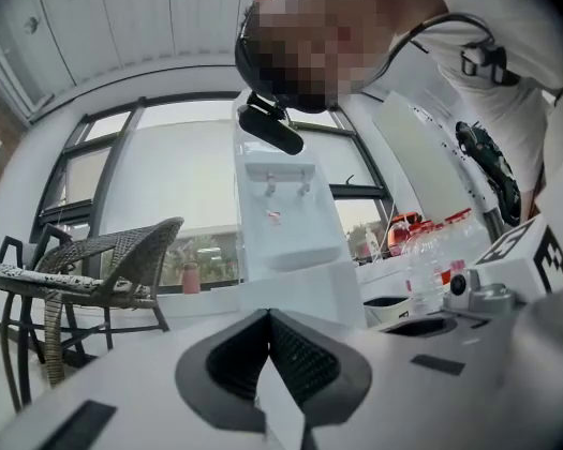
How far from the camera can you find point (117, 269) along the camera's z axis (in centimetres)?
18.5

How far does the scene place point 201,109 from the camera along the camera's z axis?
1491 millimetres

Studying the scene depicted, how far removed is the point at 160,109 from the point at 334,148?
2.056m

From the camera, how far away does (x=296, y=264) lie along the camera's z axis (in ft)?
1.242

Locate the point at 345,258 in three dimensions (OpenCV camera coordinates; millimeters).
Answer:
(183, 94, 442)

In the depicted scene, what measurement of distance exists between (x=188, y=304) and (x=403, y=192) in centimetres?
186.7

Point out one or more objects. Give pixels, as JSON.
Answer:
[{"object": "wicker chair", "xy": [90, 270]}, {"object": "water dispenser", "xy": [283, 211]}]

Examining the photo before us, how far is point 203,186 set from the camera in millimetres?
1130

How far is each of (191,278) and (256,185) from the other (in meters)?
0.485

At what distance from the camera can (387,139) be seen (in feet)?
4.796

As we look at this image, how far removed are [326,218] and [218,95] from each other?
2124 mm

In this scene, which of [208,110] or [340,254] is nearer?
[340,254]

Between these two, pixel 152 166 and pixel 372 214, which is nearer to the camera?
pixel 152 166

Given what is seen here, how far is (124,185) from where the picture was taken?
0.957 meters

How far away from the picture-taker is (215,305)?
55.8 cm

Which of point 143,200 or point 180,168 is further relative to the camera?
point 180,168

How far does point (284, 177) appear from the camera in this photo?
515mm

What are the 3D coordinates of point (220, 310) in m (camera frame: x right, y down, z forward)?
(-0.234, 0.334, 0.555)
